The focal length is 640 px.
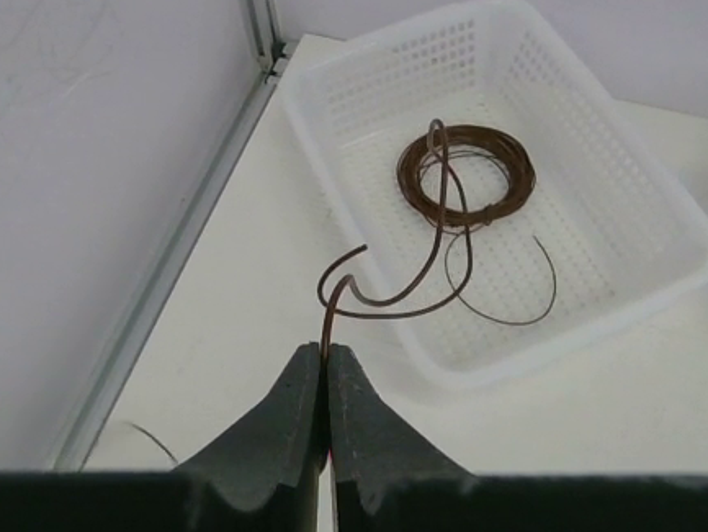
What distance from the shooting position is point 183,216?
704mm

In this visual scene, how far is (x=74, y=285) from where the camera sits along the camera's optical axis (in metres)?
0.581

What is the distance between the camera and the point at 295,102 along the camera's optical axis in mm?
596

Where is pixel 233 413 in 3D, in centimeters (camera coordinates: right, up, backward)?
(-11.3, -13.4, -56.9)

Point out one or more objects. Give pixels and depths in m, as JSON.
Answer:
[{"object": "neatly wound brown coil", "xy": [468, 175], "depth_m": 0.666}]

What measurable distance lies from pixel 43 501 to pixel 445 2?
0.719 m

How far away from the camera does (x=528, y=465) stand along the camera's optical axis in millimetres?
534

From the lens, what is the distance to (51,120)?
0.496m

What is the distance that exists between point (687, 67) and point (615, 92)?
7.5 centimetres

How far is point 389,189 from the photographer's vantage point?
66.3 cm

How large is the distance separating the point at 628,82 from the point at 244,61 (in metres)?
0.440

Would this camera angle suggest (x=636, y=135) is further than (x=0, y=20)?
Yes

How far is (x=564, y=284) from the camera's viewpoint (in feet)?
1.986

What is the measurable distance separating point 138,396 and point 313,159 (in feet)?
0.894

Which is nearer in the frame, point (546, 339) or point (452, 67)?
point (546, 339)

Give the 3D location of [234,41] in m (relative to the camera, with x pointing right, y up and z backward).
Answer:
(-0.144, 0.262, -0.747)

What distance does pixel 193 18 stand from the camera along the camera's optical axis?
0.649m

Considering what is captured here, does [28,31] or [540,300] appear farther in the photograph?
[540,300]
